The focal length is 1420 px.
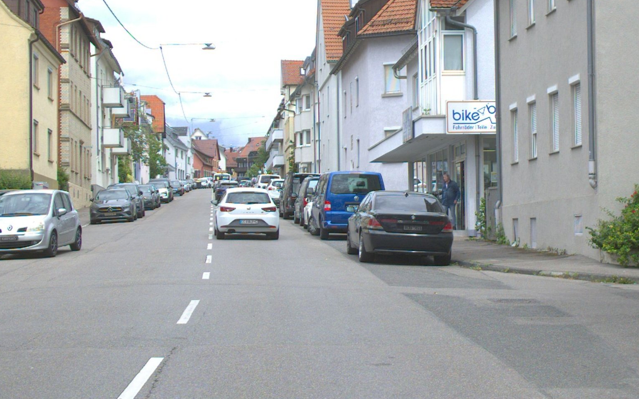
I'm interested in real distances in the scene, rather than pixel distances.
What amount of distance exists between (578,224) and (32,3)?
128 ft

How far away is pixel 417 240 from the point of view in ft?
92.8

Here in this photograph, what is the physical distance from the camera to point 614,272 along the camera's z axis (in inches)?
986

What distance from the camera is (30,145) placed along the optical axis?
59.5 metres

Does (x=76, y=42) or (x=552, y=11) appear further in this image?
(x=76, y=42)

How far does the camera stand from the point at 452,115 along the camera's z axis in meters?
40.6

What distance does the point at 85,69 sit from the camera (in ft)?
253

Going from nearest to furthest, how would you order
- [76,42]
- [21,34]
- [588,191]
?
[588,191] < [21,34] < [76,42]

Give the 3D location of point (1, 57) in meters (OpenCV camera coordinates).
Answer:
(-13.29, -5.90, 59.64)

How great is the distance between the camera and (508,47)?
41384 mm

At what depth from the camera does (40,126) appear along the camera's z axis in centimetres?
5961

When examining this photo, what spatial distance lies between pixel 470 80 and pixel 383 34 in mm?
23053

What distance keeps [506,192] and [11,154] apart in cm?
2830

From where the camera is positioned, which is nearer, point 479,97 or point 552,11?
point 552,11

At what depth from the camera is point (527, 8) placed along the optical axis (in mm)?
33727

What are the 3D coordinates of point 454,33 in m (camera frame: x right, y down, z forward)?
(3.94, -4.82, 41.49)

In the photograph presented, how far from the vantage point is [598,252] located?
2721 centimetres

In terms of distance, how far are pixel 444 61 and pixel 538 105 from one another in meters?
10.1

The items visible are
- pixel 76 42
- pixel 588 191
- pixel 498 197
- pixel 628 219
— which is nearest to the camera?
pixel 628 219

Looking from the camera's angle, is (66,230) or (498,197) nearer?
(66,230)

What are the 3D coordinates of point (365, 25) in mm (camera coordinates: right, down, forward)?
(2398, -8972, 73847)

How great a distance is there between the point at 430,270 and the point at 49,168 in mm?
37653

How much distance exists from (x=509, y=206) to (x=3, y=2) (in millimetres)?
31586
